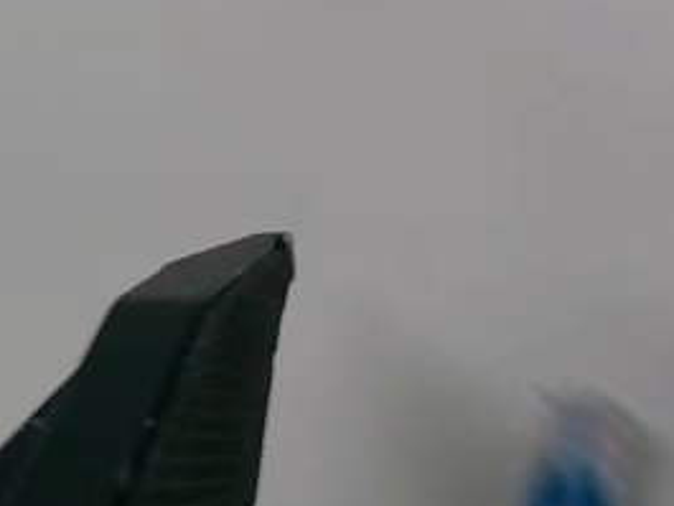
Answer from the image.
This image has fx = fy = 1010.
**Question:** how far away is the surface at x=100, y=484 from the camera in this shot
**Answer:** 6.5 cm.

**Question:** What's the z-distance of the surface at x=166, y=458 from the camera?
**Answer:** 6.9 cm.

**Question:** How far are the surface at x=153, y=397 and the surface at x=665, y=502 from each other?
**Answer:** 7.6 cm.

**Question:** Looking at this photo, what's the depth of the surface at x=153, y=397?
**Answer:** 7.0 cm.

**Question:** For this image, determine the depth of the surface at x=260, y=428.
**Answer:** 9.2 cm.

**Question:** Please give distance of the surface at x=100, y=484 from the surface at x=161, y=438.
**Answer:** 0.5 cm.

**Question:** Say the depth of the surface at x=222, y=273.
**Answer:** 8.8 cm.

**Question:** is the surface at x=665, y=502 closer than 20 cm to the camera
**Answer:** Yes.

